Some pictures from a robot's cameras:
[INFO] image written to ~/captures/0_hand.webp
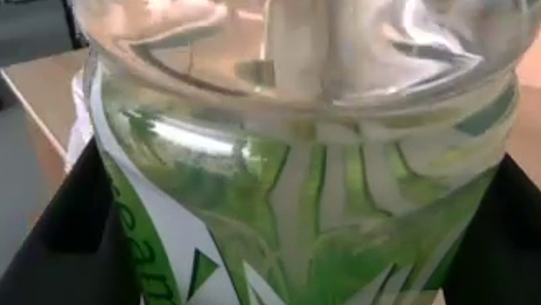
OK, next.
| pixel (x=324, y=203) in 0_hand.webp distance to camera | 74 mm |
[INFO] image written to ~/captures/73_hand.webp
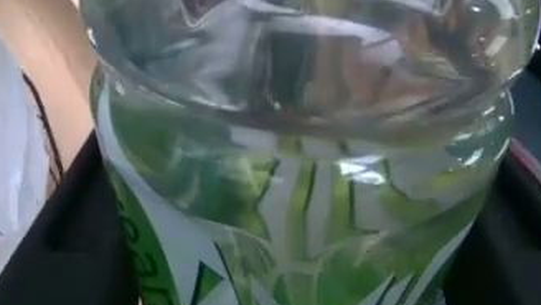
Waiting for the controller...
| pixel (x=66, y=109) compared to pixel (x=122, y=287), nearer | pixel (x=122, y=287) |
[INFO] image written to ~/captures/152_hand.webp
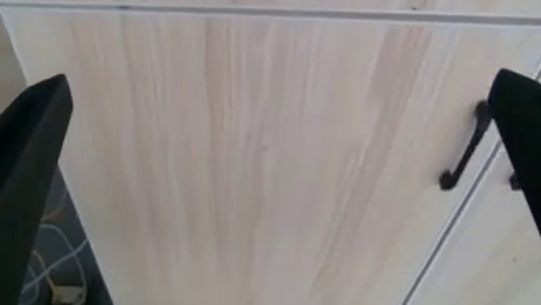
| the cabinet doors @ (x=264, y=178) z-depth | 624 mm |
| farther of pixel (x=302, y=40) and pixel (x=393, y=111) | pixel (x=393, y=111) |
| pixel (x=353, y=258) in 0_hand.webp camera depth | 79 mm |
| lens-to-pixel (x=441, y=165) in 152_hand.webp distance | 619 mm |
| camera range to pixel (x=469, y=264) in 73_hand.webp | 90 mm |
